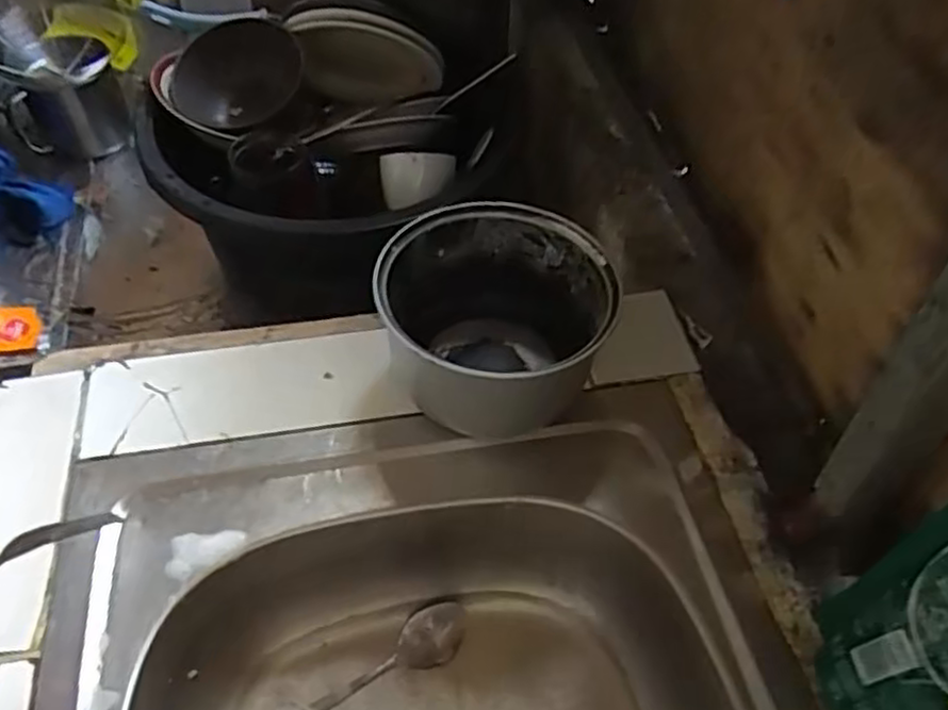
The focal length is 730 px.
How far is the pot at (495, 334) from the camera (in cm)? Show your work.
Edge pixels: (372, 300), (621, 300)
Real span: about 19.4 cm
Span in the image = 621 - 372 = 249 px
Distance = focal length * real span / span in the image = 730 * 19.4 / 249 = 56.9 cm
